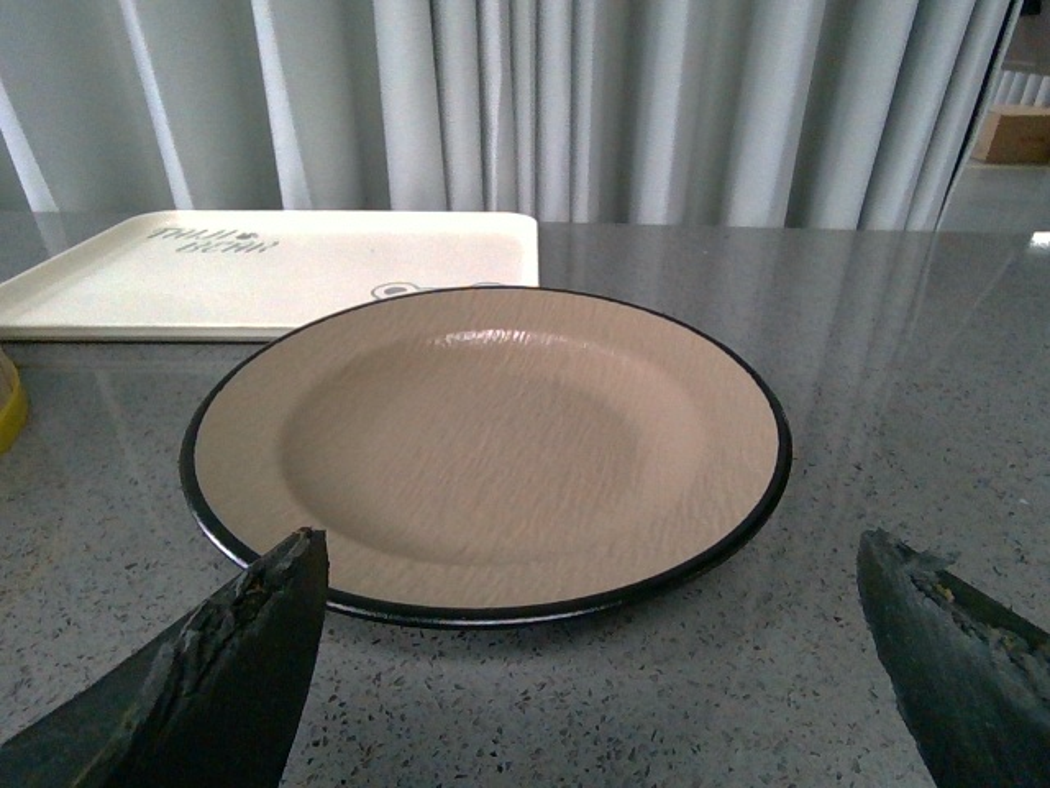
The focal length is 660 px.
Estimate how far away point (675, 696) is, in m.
0.195
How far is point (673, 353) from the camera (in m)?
0.298
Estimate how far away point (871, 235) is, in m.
0.628
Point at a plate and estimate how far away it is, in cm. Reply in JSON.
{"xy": [509, 455], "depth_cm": 27.9}
